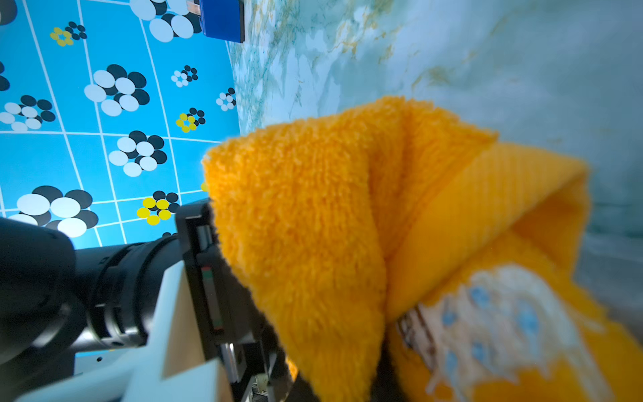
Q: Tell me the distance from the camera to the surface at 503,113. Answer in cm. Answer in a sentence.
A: It's roughly 8.9 centimetres from the lens.
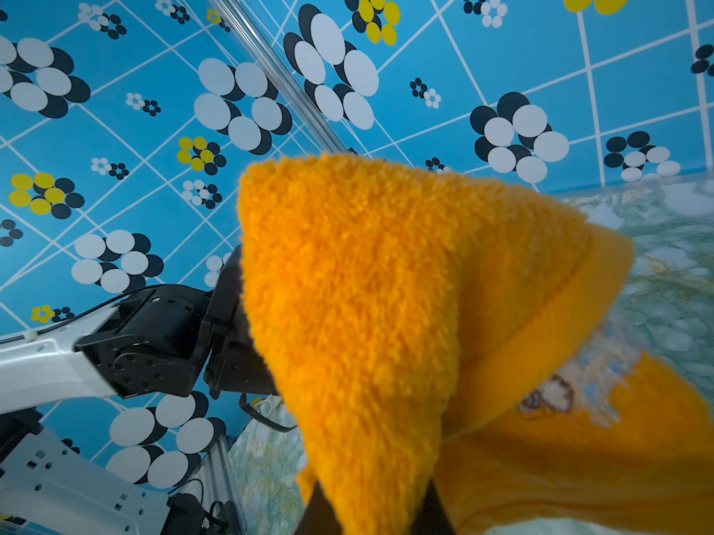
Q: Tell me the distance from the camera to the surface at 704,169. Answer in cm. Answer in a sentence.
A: It's roughly 39.7 centimetres from the lens.
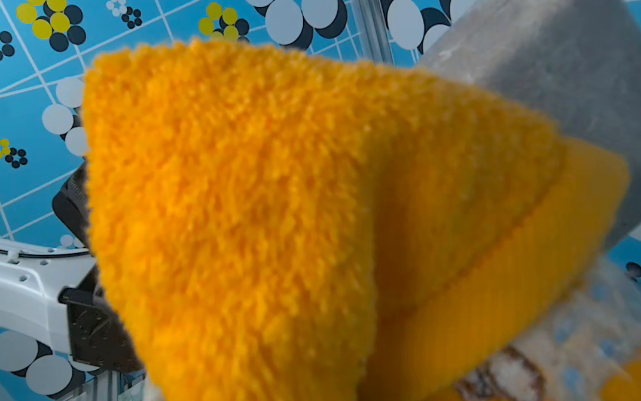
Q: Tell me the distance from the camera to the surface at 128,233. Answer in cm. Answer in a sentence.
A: It's roughly 5.3 centimetres from the lens.
